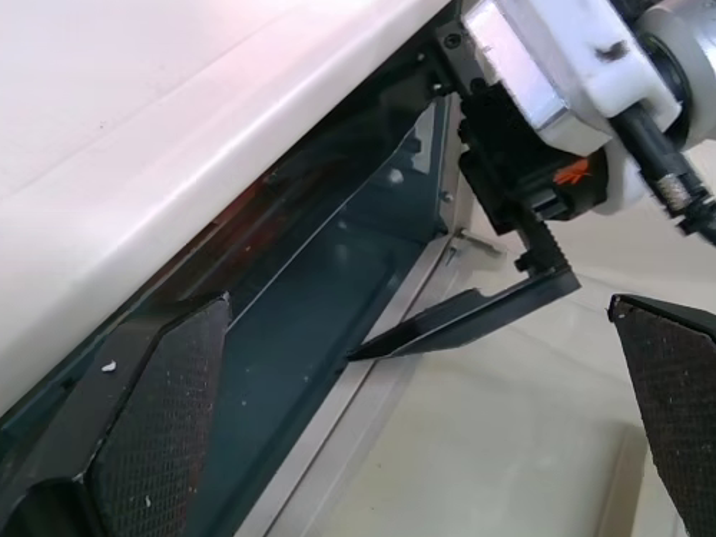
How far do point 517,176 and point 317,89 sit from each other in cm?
7.6

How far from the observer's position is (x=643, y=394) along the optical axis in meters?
0.093

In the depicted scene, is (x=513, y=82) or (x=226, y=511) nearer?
(x=513, y=82)

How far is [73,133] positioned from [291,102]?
1.69 inches

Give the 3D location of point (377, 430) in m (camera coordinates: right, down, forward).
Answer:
(0.009, 0.075, 0.258)

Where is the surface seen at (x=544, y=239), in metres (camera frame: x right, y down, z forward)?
(0.064, -0.010, 0.191)

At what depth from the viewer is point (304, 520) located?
0.753 ft

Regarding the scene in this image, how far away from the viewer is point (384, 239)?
12.72 inches

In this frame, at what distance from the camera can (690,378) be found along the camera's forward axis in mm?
78

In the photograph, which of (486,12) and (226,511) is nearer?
(486,12)

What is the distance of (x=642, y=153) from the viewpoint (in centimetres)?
12.1

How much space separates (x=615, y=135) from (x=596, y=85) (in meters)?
0.015

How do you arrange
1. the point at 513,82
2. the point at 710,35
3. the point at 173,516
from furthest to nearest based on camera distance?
the point at 710,35 > the point at 513,82 > the point at 173,516

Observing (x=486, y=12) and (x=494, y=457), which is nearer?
(x=486, y=12)

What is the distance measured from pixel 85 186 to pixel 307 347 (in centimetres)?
18.8

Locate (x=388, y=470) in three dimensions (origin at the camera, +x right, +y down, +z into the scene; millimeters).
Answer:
(13, 89, 245)

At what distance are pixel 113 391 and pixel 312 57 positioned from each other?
90 millimetres

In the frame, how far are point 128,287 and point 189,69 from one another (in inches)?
2.36

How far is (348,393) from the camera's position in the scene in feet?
0.877

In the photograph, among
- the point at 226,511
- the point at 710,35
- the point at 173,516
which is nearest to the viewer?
the point at 173,516

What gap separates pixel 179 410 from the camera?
8.0 cm

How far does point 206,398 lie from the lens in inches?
3.61

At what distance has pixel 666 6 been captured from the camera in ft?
0.584
